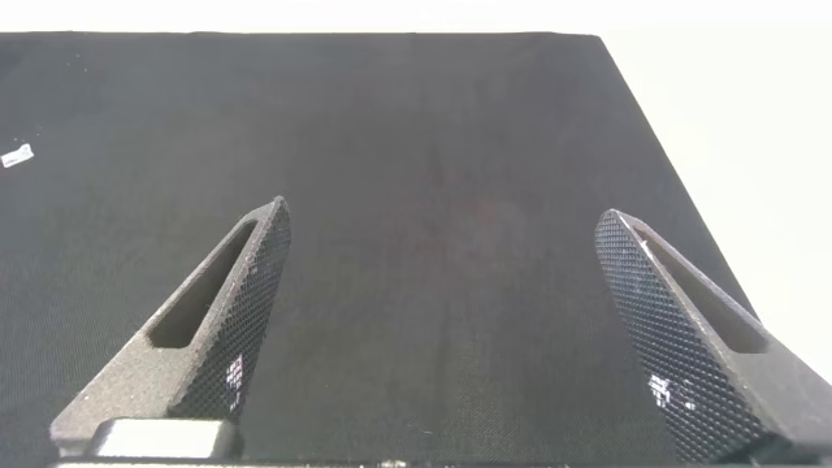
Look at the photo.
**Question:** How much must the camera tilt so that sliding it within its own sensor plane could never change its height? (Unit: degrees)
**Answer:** 40

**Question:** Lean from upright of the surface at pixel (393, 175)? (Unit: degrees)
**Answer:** 90

